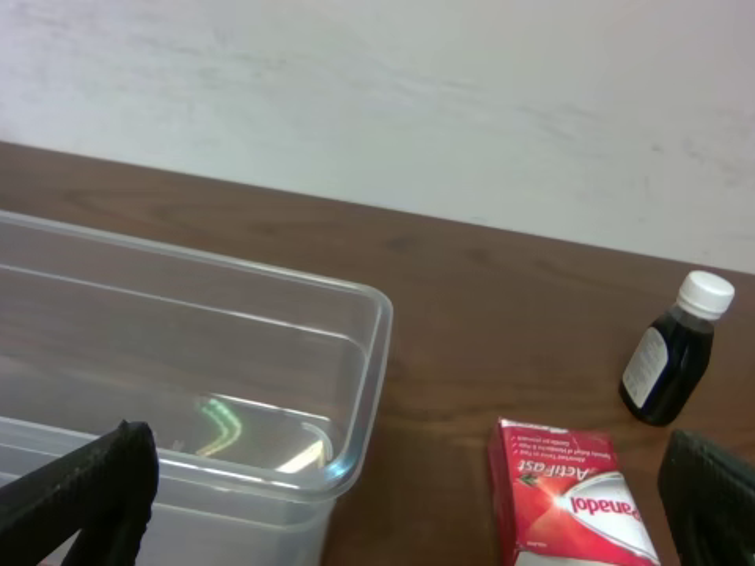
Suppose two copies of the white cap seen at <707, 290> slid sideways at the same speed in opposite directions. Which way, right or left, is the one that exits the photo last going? left
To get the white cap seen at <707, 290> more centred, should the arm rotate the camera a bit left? no
